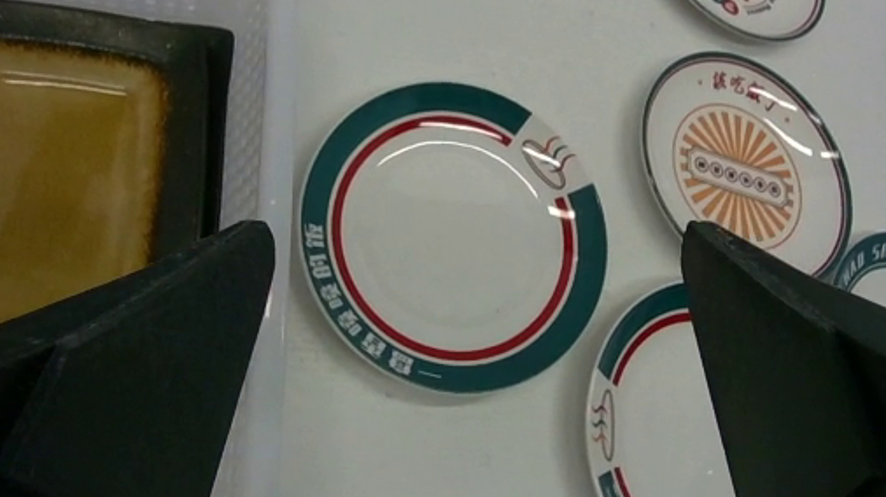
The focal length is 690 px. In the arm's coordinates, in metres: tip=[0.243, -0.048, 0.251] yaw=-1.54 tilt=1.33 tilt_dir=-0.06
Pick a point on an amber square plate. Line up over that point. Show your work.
Amber square plate: pixel (42, 170)
Spot straight below the gripper: (317, 377)
Offset right in the image ≈ -0.146 m
Offset up in the image ≈ 0.087 m
Image right, in the arm's axes = (cos(yaw), sin(yaw)) = (cos(-1.54), sin(-1.54)) = (0.031, -1.000)
Image up, in the arm's axes = (-sin(yaw), cos(yaw)) = (1.000, 0.031)
Move = offset right * image right + offset up * image up = -0.146 * (0.031, -1.000) + 0.087 * (1.000, 0.031) = (0.082, 0.149) m
Target = tip + move = (0.243, -0.048) + (0.082, 0.149) = (0.325, 0.101) m
Length of the move = sqrt(0.082^2 + 0.149^2) = 0.170 m
Lined up before moving (within 0.02 m)? 0.170 >= 0.02, so no
